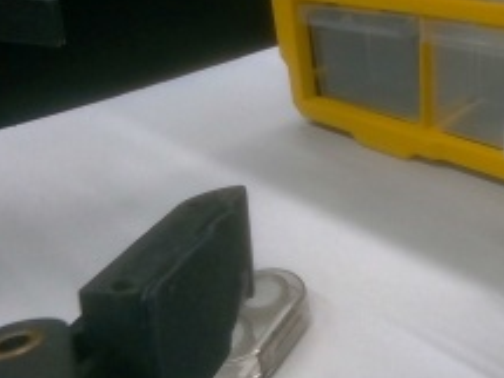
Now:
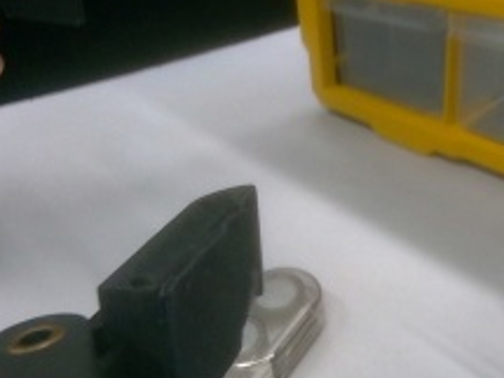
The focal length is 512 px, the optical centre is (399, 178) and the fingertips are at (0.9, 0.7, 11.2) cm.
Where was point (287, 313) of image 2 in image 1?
[271, 311]
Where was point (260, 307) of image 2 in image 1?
[246, 307]
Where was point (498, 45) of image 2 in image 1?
[468, 47]
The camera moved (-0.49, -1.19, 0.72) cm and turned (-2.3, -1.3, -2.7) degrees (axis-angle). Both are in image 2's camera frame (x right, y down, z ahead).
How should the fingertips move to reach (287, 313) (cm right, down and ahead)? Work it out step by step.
Same point in image 1: (271, 311)
Lens distortion: small
Without the rotation = (271, 311) rotated by (2.3, 1.3, 2.7) degrees = (279, 283)
Shift in y = 283 − 313 = -30 px
Pixels from centre = 283 − 178 = 105 px
Depth = (focal length × move down − pixels from centre × move ahead) / shift = (512 × (-1.19) − 105 × 0.72) / (-30) = (-609.28 − 75.6) / (-30) = -684.88 / (-30) = 22.8 cm
Right of the camera = (x − centre x) × depth / focal length = (287 − 399) × 22.8 / 512 = -5.0 cm
Down from the camera = (y − centre y) × depth / focal length = (313 − 178) × 22.8 / 512 = 6.0 cm
Offset = (right, down, depth) − fingertips = (-5.0, 6.0, 22.8) − (0.9, 0.7, 11.2) = (-5.9, 5.3, 11.6) cm
Would closing now pinch that exact spot? no
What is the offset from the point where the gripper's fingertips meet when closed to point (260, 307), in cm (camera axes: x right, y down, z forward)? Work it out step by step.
Same point in image 1: (246, 307)
Lens distortion: small
Without the rotation = (246, 307) rotated by (2.3, 1.3, 2.7) degrees = (255, 278)
Shift in y = 278 − 307 = -29 px
Pixels from centre = 278 − 178 = 100 px
Depth = (focal length × move down − pixels from centre × move ahead) / shift = (512 × (-1.19) − 100 × 0.72) / (-29) = (-609.28 − 72) / (-29) = -681.28 / (-29) = 23.5 cm
Right of the camera = (x − centre x) × depth / focal length = (260 − 399) × 23.5 / 512 = -6.4 cm
Down from the camera = (y − centre y) × depth / focal length = (307 − 178) × 23.5 / 512 = 5.9 cm
Offset = (right, down, depth) − fingertips = (-6.4, 5.9, 23.5) − (0.9, 0.7, 11.2) = (-7.3, 5.2, 12.3) cm
Would closing now pinch that exact spot? no
